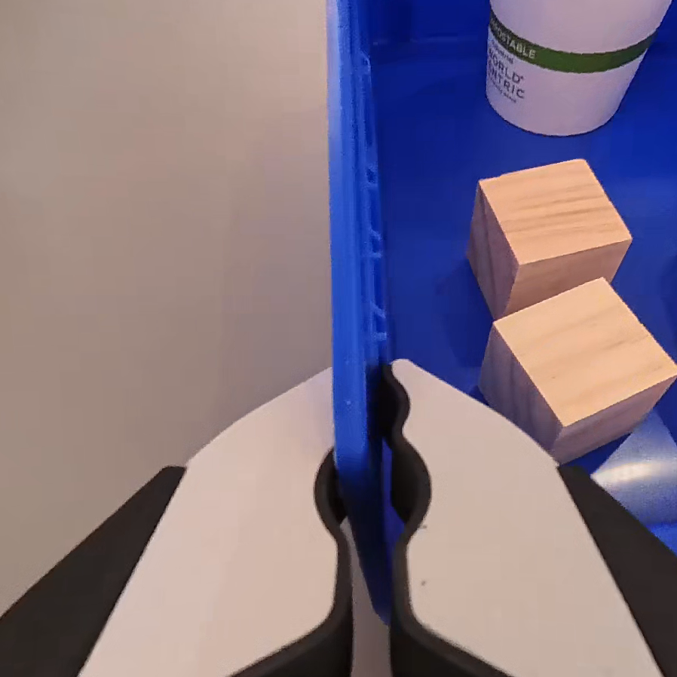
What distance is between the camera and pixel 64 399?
242mm

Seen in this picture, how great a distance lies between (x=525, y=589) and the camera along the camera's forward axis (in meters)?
0.07

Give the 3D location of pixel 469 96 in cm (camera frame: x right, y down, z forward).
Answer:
(6.3, -11.3, 30.0)

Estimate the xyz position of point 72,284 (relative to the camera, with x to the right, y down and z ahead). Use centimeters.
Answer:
(-11.3, -2.1, 27.5)

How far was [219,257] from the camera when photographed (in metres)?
0.28

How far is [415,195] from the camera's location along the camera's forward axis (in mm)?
268

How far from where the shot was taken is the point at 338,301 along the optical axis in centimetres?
11.6

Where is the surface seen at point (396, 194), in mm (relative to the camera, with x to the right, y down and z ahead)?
(26, -60, 270)

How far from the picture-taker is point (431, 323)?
0.23 meters

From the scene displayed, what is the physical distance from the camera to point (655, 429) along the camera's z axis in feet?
0.65

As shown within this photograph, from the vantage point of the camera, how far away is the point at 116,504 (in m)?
0.22

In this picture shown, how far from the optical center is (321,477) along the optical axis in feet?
0.30
